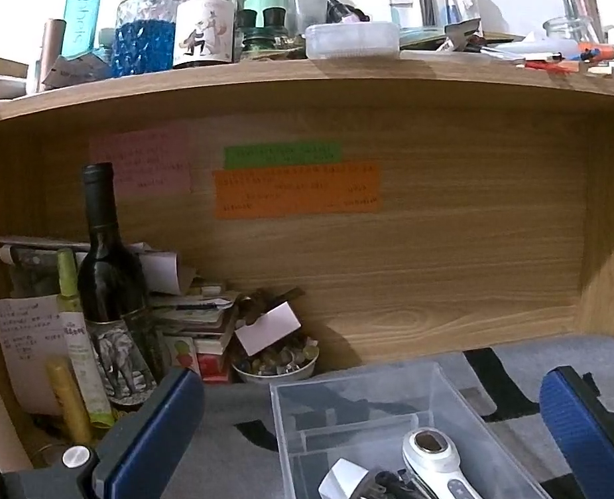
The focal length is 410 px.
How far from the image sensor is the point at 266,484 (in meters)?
0.32

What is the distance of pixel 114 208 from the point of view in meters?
0.34

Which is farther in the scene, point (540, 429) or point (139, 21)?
point (540, 429)

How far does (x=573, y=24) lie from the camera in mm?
340

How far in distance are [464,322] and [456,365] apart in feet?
0.27

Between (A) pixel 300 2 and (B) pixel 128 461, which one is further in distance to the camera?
(A) pixel 300 2

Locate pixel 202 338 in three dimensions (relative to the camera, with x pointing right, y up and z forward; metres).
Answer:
(-0.116, -0.096, 0.430)

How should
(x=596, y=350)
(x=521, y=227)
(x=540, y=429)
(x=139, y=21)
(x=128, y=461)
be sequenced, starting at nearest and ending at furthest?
(x=128, y=461) → (x=139, y=21) → (x=540, y=429) → (x=596, y=350) → (x=521, y=227)

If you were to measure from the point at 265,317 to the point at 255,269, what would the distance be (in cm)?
8.4

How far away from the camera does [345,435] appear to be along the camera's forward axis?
37.2 centimetres

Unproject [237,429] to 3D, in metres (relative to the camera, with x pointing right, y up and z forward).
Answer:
(-0.078, -0.186, 0.393)

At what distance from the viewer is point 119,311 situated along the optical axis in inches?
13.06

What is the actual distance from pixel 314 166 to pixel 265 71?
9.17 inches

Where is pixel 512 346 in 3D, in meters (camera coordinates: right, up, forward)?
(0.275, -0.132, 0.488)

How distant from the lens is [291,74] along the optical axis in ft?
0.87

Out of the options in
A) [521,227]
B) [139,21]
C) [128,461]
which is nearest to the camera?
[128,461]

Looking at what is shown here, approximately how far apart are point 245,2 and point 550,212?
0.48 metres

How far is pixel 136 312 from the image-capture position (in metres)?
0.34

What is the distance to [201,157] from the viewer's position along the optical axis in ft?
1.61

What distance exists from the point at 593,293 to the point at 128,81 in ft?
2.06

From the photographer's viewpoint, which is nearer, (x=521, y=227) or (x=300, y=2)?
(x=300, y=2)

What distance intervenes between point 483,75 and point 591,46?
0.525ft

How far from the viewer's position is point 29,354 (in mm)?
374
